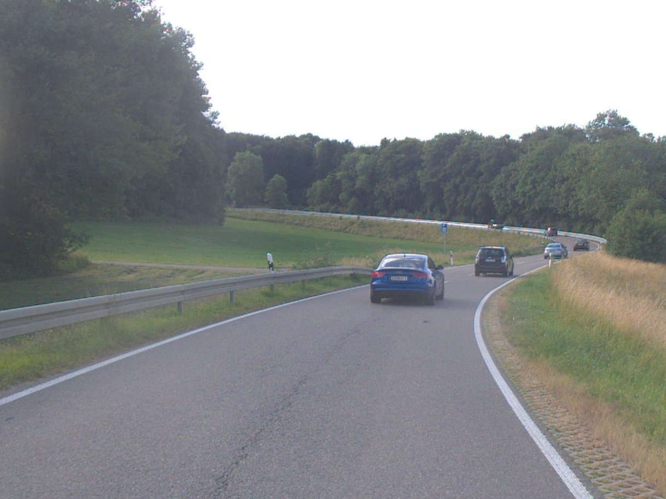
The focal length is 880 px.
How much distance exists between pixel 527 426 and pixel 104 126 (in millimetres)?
41012

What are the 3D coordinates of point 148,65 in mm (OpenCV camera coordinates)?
(-10235, -9773, 49507)

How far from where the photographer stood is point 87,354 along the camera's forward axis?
11758 mm

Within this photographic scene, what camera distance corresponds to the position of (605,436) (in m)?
7.45

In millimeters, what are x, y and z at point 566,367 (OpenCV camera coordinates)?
(3106, 1497, 11569)

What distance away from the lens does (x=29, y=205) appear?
45050mm

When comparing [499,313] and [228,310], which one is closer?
[228,310]

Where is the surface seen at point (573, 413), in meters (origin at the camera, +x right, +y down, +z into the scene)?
(2.35, 1.53, 8.52)

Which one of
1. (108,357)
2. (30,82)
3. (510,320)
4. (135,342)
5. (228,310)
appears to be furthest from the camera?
(30,82)

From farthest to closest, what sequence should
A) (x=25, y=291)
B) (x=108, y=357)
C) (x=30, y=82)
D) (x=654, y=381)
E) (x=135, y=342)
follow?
(x=30, y=82), (x=25, y=291), (x=135, y=342), (x=108, y=357), (x=654, y=381)

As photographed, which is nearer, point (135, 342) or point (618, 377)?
point (618, 377)

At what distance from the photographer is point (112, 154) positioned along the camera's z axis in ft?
148

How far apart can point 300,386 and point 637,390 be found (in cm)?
369

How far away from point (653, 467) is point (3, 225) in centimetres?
4488

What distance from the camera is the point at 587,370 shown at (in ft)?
37.9

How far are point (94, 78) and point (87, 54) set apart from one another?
6254 millimetres

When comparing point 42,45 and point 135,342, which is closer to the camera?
point 135,342

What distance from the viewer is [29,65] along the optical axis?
136ft

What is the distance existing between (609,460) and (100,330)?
28.6 feet

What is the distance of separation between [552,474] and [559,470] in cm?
6

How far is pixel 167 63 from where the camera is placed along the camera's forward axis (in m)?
47.5

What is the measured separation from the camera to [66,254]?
148 feet

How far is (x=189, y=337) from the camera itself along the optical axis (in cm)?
1439
